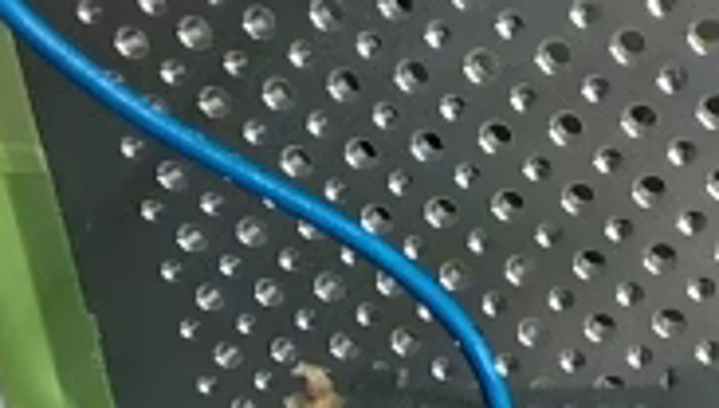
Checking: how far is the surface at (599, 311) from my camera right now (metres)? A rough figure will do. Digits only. 0.33
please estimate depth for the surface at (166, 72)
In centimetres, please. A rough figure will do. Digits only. 35
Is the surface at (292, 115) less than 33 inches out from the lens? Yes.
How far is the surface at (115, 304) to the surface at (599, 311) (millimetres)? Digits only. 154
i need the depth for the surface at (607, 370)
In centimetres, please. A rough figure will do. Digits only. 34
